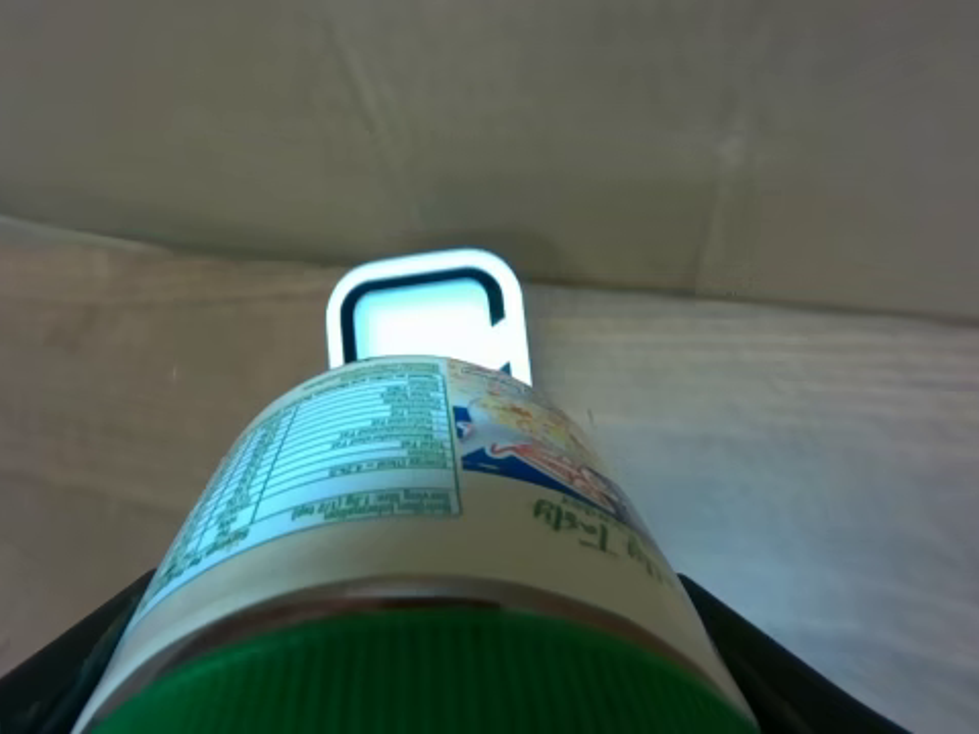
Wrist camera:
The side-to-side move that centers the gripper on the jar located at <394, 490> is 3 mm to the left.
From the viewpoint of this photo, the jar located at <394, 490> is 72 mm away.
